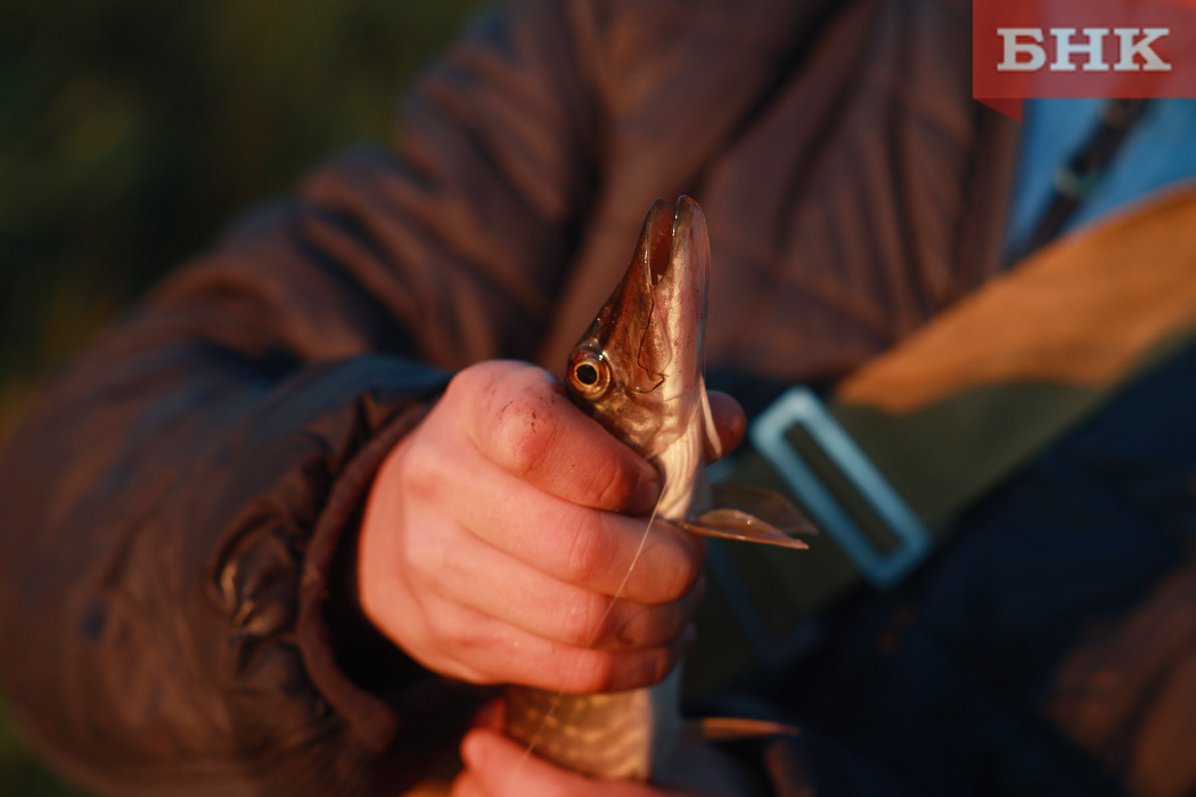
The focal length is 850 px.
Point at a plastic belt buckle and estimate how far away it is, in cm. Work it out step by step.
Pixel: (859, 481)
Endpoints: (772, 404), (909, 572)
Size in pixels = √((909 - 772)² + (572 - 404)²) = 217 px
Actual size ≈ 6.2 cm
Depth = focal length · actual size / size in pixels = 850 · 6.2 / 217 = 24.3 cm
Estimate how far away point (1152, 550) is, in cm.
22.8
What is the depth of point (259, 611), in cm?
16.0
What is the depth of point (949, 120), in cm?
26.0
